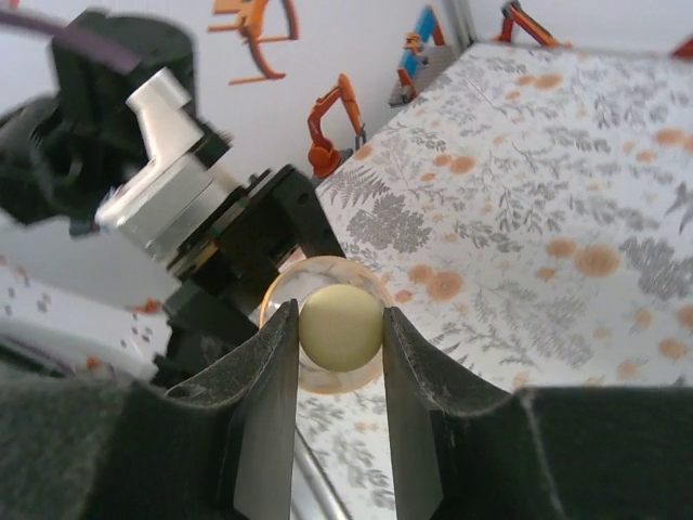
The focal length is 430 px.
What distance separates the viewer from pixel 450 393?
0.240 feet

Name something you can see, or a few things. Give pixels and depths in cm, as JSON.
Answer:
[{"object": "small round plastic cap", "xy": [341, 328], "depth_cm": 14.1}]

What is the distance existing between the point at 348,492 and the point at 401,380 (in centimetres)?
41.8

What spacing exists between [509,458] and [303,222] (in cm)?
21.0

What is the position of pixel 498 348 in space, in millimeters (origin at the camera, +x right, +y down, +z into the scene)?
(163, 98, 462)

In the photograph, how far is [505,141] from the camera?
647 mm

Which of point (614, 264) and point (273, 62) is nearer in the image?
point (614, 264)

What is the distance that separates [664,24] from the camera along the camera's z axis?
60.0cm

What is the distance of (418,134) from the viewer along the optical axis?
762 millimetres

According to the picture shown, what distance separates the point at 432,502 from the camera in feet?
0.219

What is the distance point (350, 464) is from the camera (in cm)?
46.3

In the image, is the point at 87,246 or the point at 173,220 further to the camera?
the point at 87,246

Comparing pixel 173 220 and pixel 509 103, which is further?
pixel 509 103

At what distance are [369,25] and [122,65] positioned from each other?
0.689 m

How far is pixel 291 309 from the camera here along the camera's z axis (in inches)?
5.36

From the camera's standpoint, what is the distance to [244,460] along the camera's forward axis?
60 millimetres

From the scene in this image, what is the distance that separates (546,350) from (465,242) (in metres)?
0.183

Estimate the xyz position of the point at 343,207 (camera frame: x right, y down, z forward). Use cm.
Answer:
(-0.8, -8.8, 73.7)
